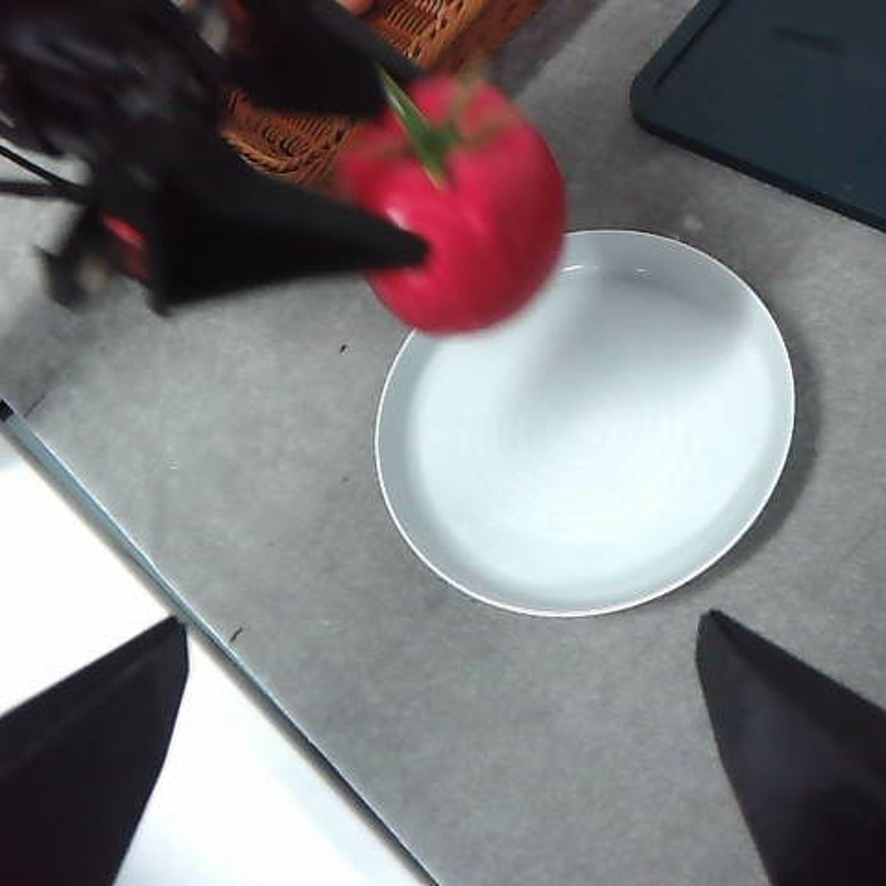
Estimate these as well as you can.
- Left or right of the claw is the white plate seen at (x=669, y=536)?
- right
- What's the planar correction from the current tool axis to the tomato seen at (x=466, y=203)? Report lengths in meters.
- The alignment correction needed for the tomato seen at (x=466, y=203) in the gripper frame is 0.006 meters right and 0.050 meters up.
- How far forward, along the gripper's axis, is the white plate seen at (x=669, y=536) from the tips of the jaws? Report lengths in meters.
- I'd say 0.203 meters.
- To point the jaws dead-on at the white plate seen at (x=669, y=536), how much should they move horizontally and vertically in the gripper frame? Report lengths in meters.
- It's 0.093 meters right and 0.090 meters down in the gripper's frame.
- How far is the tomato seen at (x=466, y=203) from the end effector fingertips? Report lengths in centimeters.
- Something like 14.5 centimeters.
